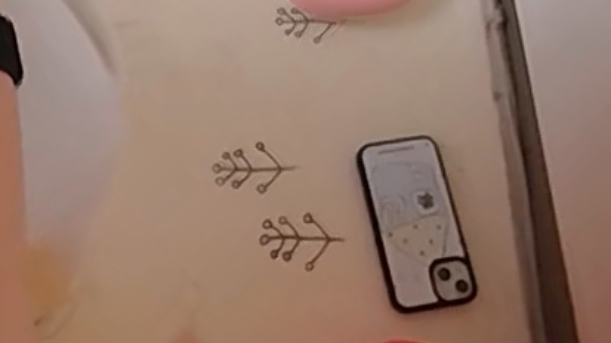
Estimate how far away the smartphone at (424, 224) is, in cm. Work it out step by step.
Edge pixels: (395, 138), (439, 309)
Physical size parallel to the image plane ≈ 15.3 cm
Size in the image = √((439 - 395)² + (309 - 138)²) = 177 px
Focal length ≈ 820 px
Distance from the camera = focal length · physical size / size in the image = 820 · 15.3 / 177 = 70.9 cm
